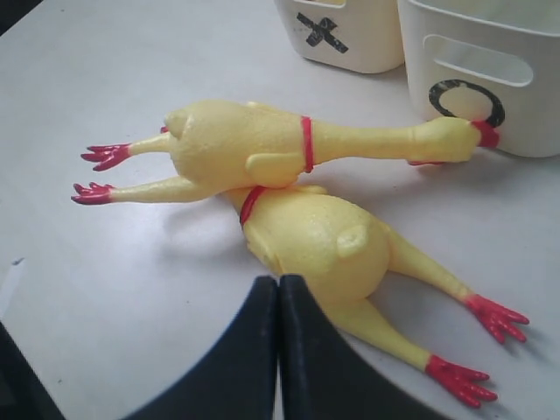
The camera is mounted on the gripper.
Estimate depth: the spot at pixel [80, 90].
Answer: approximately 0.625 meters
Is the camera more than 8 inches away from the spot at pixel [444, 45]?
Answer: yes
